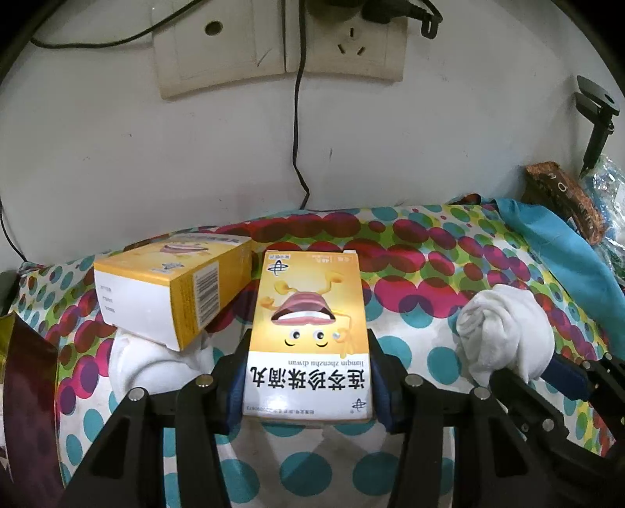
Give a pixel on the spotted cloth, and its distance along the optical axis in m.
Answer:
(421,274), 0.162 m

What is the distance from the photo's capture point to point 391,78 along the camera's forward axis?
0.418 feet

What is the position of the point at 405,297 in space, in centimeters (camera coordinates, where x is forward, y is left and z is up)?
(14.9, -6.3, -1.9)

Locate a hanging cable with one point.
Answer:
[296,129]

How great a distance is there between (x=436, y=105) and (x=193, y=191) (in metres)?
0.218

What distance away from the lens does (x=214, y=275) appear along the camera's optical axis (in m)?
0.105

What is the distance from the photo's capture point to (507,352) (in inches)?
3.20

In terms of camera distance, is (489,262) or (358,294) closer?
(358,294)

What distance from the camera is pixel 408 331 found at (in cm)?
13.3

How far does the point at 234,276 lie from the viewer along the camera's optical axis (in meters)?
0.130

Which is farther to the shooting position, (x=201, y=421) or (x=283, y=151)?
(x=283, y=151)

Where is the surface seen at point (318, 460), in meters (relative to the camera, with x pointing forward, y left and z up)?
(0.088, -0.004, -0.092)

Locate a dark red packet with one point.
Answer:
(27, 410)

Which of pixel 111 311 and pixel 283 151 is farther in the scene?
pixel 283 151

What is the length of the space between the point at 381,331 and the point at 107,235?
26.2cm

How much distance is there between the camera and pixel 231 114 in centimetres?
13.6

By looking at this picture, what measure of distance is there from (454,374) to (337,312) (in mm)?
84

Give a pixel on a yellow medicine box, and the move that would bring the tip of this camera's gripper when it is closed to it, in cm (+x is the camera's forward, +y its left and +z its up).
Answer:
(308, 312), offset (-2.5, 0.0, 1.6)

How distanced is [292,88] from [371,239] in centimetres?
13.0

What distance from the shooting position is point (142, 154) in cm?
13.8

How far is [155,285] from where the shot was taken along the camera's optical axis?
0.237 ft
